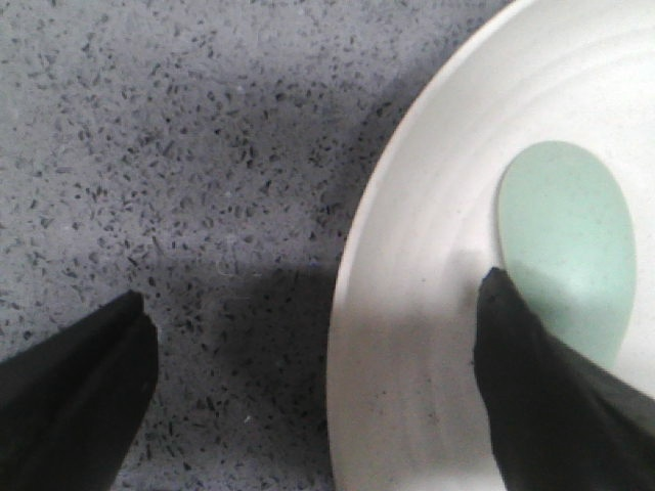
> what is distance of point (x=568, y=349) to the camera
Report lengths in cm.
8.5 cm
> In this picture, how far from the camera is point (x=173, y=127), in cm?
14.6 cm
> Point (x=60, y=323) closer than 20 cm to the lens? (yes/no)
yes
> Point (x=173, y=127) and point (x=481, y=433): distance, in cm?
12.5 cm
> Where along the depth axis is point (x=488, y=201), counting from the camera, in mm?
146 mm
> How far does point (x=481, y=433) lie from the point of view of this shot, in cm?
14.4 cm
